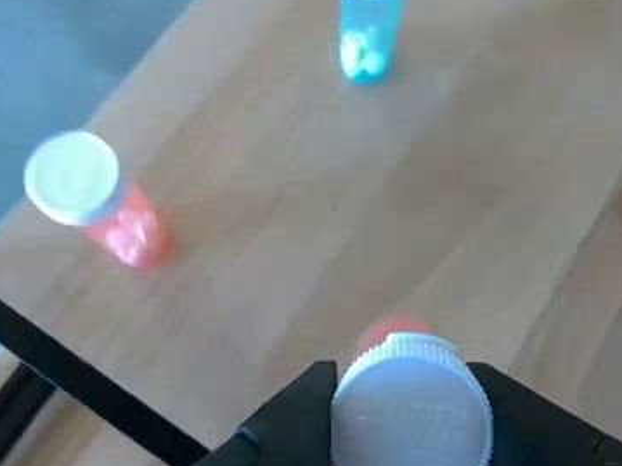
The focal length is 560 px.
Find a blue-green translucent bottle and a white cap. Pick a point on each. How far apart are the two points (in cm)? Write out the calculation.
Blue-green translucent bottle: pixel (368, 9), depth ≈ 19.4 cm
White cap: pixel (71, 168), depth ≈ 16.0 cm
Gap in the image plane ≈ 10.6 cm
Depth gap = 19.4 − 16.0 = 3.4 cm
Straight-line distance = √(gap in the image plane² + depth gap²) = √(10.6² + 3.4²) = 11.1 cm
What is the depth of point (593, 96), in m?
0.239
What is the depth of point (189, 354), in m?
0.208
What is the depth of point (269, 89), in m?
0.234
